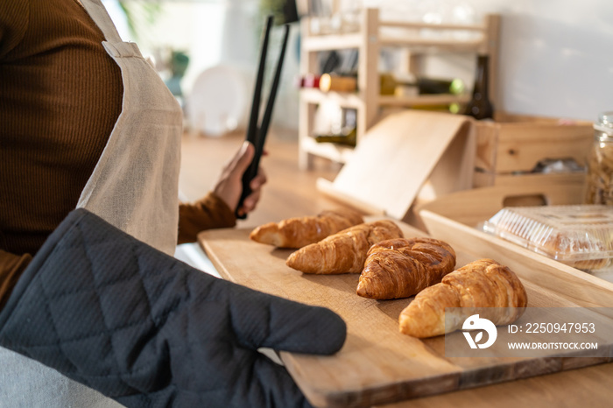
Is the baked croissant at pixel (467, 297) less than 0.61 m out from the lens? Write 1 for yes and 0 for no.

0

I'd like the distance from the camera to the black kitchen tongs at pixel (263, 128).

Approximately 1.22 m

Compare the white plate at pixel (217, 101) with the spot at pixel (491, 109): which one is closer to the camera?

The spot at pixel (491, 109)

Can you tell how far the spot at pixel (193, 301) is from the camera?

Approximately 0.84 m

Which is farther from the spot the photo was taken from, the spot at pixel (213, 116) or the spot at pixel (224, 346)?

The spot at pixel (213, 116)

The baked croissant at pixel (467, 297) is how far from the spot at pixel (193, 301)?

Approximately 0.27 m

